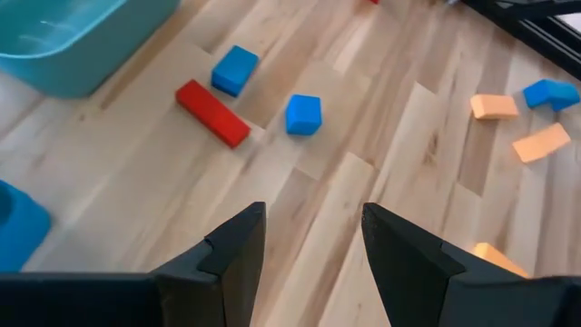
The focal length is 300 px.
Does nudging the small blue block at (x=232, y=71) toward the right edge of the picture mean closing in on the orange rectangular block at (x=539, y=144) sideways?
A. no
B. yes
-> B
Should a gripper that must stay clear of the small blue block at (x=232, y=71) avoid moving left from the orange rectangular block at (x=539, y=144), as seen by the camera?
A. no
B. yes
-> B
